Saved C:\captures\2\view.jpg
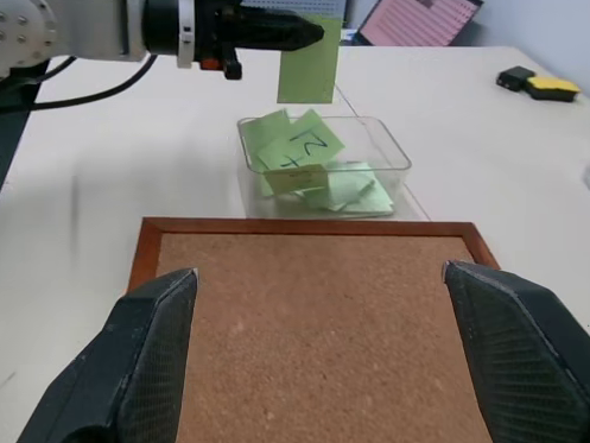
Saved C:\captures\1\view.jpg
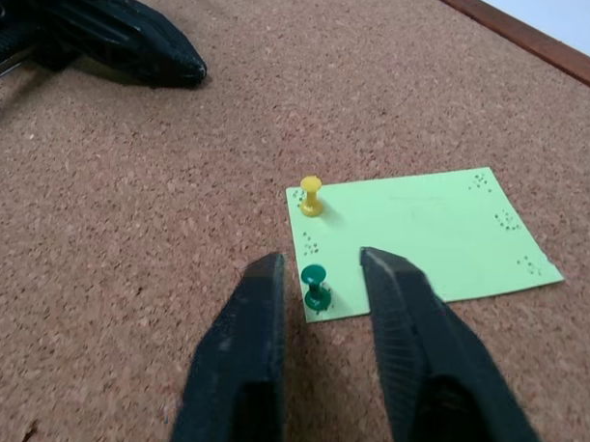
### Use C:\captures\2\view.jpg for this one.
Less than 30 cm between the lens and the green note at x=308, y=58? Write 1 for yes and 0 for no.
0

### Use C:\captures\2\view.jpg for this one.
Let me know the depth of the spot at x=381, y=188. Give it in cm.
43.2 cm

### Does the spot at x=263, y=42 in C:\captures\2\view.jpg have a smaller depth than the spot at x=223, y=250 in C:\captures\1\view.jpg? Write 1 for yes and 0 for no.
0

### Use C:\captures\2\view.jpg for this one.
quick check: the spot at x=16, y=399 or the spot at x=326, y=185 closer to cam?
The spot at x=16, y=399

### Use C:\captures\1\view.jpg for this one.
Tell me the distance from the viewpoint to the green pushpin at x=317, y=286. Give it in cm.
10.1 cm

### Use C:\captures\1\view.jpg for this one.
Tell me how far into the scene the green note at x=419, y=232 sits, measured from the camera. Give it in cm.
12.3 cm

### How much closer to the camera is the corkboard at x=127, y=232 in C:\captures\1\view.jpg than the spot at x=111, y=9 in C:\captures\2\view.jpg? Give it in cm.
18.0 cm

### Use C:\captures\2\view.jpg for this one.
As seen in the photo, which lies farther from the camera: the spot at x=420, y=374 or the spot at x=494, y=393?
The spot at x=420, y=374

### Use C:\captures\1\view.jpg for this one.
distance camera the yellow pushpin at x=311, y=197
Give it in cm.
12.4 cm

